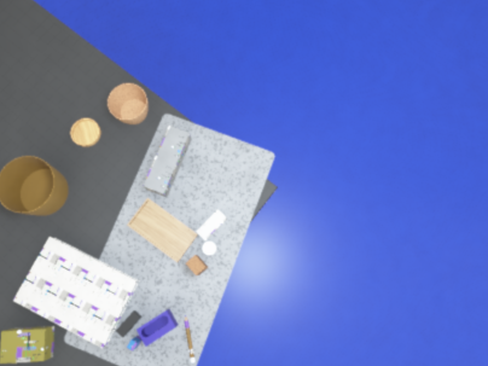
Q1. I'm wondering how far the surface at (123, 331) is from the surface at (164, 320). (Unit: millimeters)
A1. 99 mm

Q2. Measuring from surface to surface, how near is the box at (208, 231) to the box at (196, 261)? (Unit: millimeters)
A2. 41 mm

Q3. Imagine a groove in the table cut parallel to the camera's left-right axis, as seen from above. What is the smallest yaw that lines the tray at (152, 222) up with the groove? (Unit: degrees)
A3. 35 deg

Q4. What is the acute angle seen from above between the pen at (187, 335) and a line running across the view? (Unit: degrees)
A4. 79 deg

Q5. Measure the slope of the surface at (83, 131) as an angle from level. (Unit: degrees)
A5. 1 deg

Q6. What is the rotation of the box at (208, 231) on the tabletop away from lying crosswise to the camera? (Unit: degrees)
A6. 46 deg

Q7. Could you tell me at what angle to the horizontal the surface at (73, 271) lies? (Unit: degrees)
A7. 0 deg

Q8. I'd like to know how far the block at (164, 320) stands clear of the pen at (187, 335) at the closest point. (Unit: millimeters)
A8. 15 mm

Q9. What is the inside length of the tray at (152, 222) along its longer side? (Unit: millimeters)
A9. 152 mm

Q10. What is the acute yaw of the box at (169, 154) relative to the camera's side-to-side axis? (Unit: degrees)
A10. 69 deg

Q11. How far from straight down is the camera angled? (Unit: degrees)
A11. 11 deg

